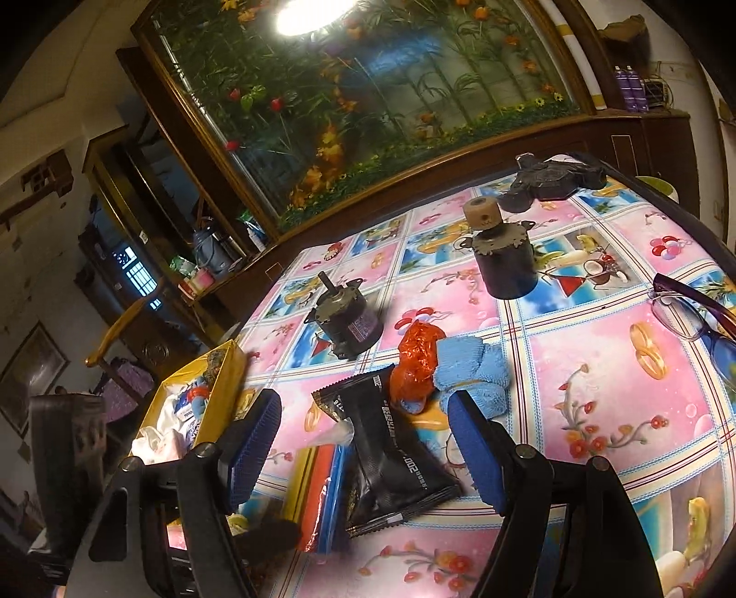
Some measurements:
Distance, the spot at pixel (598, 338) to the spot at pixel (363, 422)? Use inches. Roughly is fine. 7 in.
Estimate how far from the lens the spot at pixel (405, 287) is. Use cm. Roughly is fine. 37 cm.
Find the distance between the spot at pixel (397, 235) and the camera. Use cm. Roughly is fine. 54 cm.
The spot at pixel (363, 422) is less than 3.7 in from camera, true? Nope.
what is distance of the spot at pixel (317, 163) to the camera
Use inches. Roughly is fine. 50 in.
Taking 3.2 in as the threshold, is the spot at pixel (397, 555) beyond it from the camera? Yep.
